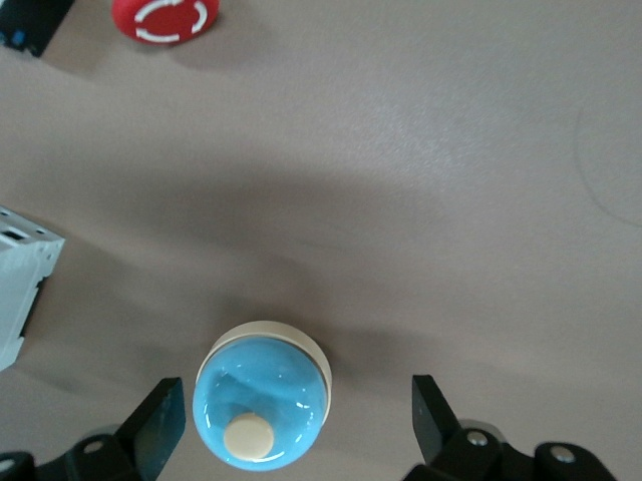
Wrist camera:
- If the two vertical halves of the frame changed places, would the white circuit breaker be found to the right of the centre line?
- yes
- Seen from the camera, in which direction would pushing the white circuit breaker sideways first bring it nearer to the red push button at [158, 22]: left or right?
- right
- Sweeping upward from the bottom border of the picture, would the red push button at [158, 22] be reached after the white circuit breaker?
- yes
